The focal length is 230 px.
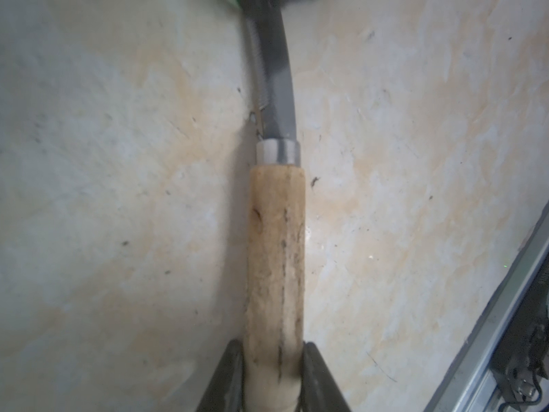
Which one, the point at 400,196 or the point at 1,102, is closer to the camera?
the point at 1,102

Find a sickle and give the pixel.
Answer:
[275,250]

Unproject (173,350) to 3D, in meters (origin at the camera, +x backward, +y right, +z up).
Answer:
(-0.080, -0.037, -0.049)

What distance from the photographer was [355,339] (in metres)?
0.123

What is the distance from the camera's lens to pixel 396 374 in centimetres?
14.1

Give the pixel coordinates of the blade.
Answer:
[278,71]

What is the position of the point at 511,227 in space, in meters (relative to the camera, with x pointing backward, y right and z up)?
(-0.194, 0.192, -0.017)

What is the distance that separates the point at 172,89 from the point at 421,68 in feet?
0.426

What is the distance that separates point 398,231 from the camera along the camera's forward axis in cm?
13.3

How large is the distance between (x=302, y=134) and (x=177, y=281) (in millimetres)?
74

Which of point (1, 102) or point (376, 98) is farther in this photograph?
point (376, 98)

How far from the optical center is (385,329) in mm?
133

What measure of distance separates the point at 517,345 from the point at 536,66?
0.682ft

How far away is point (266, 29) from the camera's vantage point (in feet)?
0.262

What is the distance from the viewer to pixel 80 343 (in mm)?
68

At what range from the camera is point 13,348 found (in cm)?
6.1

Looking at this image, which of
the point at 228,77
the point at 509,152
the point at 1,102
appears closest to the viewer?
the point at 1,102

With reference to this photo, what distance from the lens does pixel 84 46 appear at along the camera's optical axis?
0.065 meters

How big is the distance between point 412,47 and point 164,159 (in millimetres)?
135
